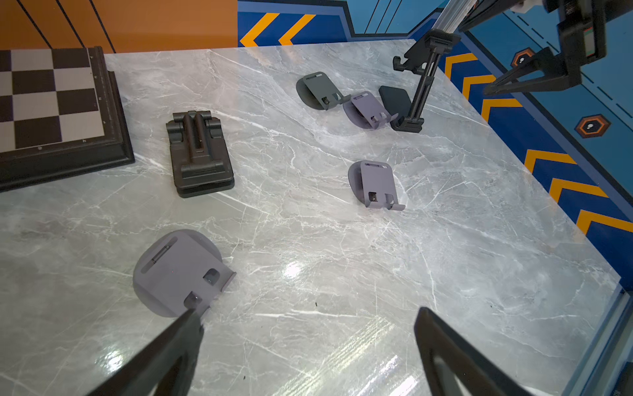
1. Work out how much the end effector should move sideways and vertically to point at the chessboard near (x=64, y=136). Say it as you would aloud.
left by twenty-six centimetres, up by three centimetres
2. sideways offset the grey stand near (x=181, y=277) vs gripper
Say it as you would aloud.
left by thirteen centimetres
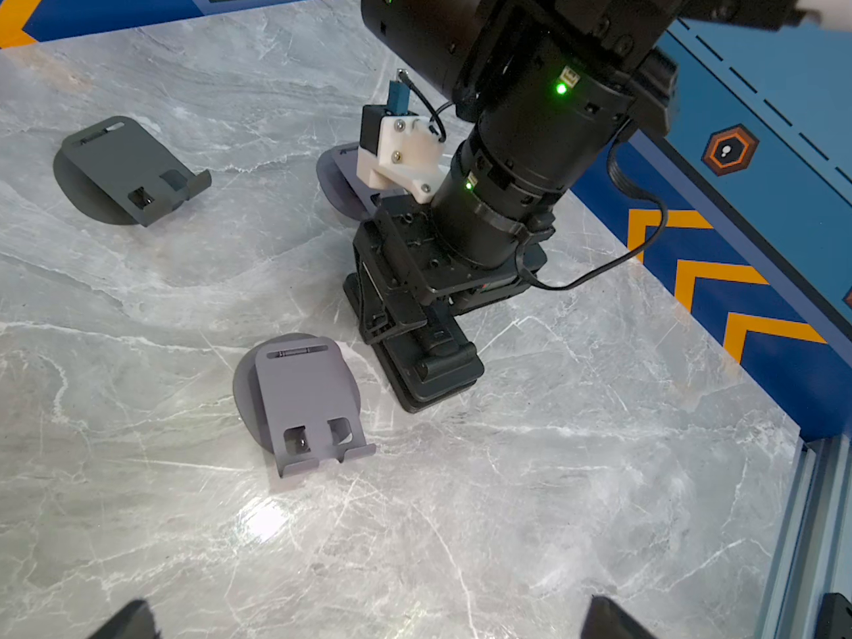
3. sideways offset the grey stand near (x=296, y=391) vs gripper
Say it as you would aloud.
left by five centimetres
